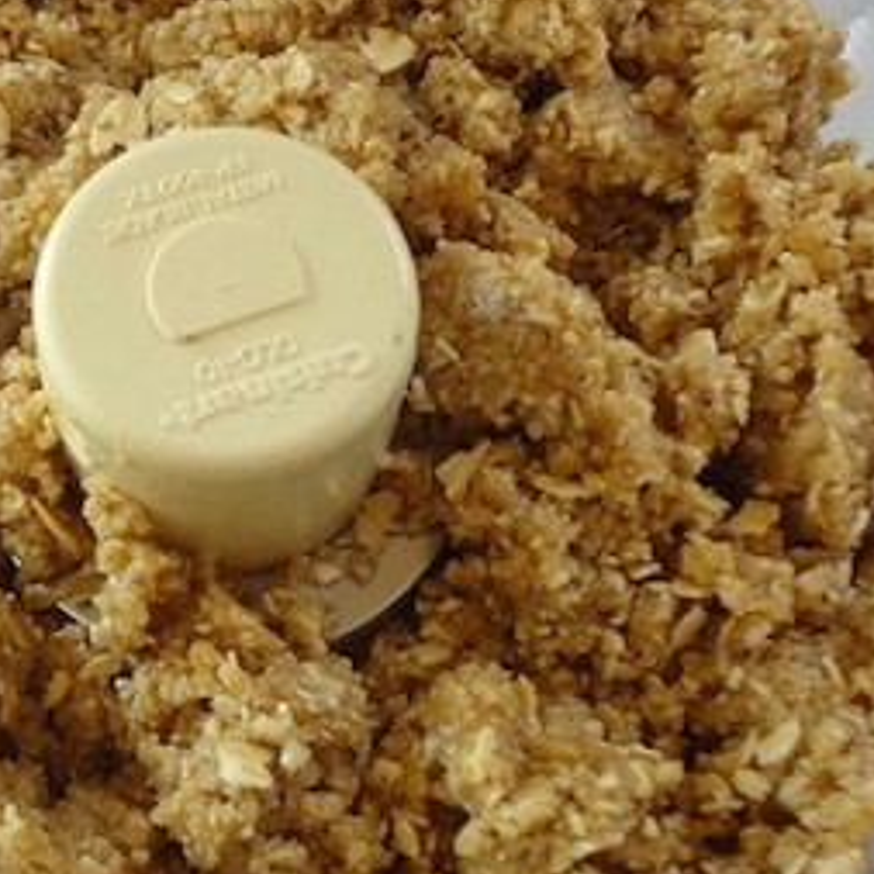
The cream plastic cap at column 229, row 336 is roughly 4 cm across.
In this image, the depth of the cream plastic cap at column 229, row 336 is roughly 33 cm.
From the viewpoint of this photo, the crumbly dough at column 209, row 727 is 34 cm away.
